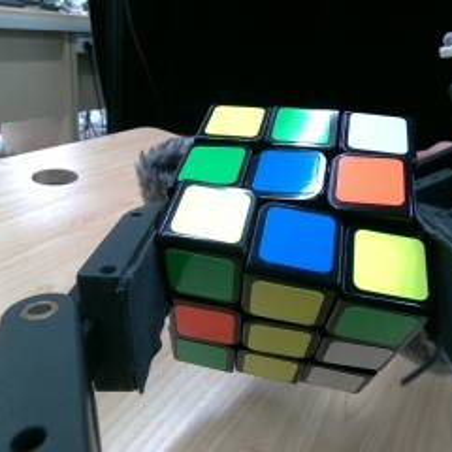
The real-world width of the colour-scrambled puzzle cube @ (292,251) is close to 6 cm.
